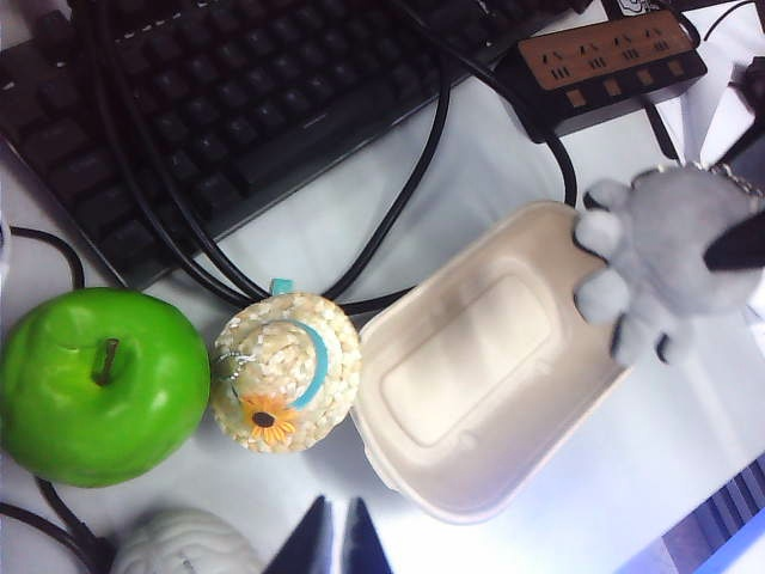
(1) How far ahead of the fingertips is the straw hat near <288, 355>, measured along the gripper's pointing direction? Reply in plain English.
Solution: Along the tool axis, the straw hat near <288, 355> sits beyond the tool tip by 124 millimetres.
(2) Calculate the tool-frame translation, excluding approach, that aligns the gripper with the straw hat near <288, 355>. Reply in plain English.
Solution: In the gripper's own frame, pointing the fingers straight at the straw hat near <288, 355> calls for a shift of 36 millimetres left and 58 millimetres down.
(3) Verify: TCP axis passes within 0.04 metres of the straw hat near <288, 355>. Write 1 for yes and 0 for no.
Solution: 0
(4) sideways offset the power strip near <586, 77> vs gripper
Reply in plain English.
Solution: Measured sideways from the fingers, the position of the power strip near <586, 77> is 153 millimetres right.
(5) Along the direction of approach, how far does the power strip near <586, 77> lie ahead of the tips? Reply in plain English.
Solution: Along the tool axis, the power strip near <586, 77> sits beyond the tool tip by 380 millimetres.
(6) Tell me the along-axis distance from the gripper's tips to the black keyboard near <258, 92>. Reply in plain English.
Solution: Projected onto the approach axis, the distance from the fingertips to the black keyboard near <258, 92> comes to 249 millimetres.
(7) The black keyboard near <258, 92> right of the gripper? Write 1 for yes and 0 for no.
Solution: 0
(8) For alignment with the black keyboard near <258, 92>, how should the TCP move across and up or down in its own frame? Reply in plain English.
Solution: To center the black keyboard near <258, 92> on the tool axis, the gripper moves 67 millimetres left and 28 millimetres up.
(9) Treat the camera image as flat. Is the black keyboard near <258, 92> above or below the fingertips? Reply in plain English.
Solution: In the camera image, the black keyboard near <258, 92> is above the fingertips.
